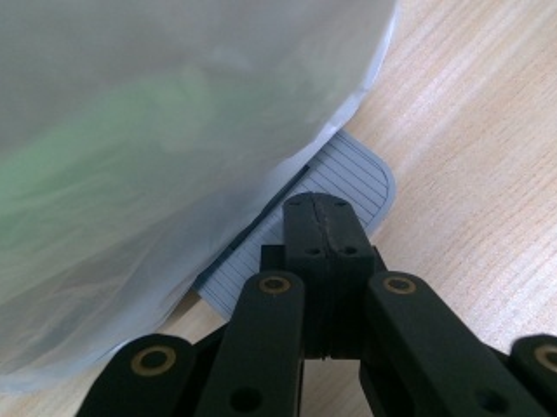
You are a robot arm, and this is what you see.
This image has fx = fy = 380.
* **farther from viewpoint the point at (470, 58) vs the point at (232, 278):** The point at (470, 58).
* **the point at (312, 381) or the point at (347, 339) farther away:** The point at (312, 381).
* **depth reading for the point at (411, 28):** 149 mm.
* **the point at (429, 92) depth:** 136 mm.
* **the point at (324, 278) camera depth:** 71 mm.
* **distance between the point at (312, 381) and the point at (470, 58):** 126 mm.
